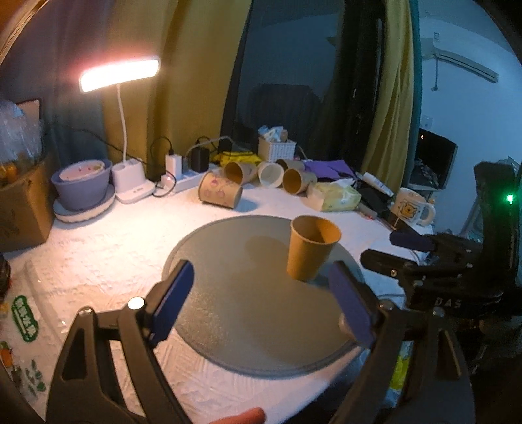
1. The white cup seen at (408, 206) is staying where it is; to get the plain brown paper cup seen at (309, 258) there, must it go farther from the camera or closer to it?
farther
2. If the robot picked up the white cup seen at (408, 206), would it need to carry it left or right to reach the white cloth seen at (100, 262)?
left
3. Horizontal direction for moving the plain brown paper cup seen at (309, 258) to the white cup seen at (408, 206)? (left/right)
right
